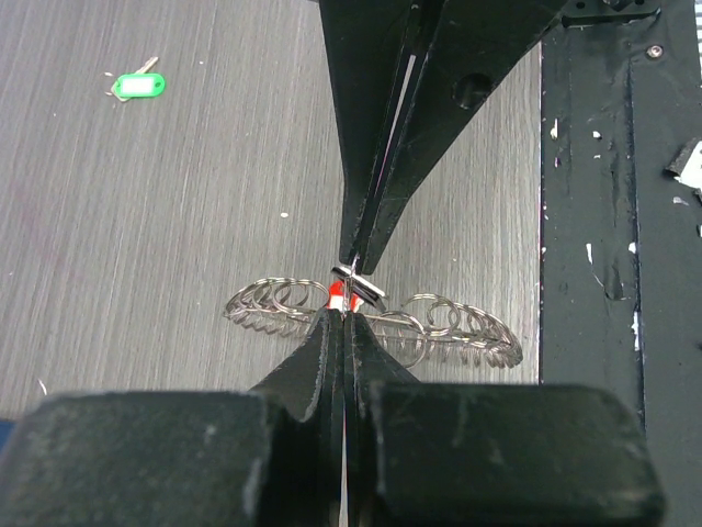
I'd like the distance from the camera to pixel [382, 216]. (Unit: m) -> 0.134 meters
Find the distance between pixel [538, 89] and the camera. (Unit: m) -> 0.321 meters
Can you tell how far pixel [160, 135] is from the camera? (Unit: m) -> 0.374 meters
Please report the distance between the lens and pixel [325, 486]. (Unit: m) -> 0.067 meters
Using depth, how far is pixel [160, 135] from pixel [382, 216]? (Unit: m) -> 0.314 meters
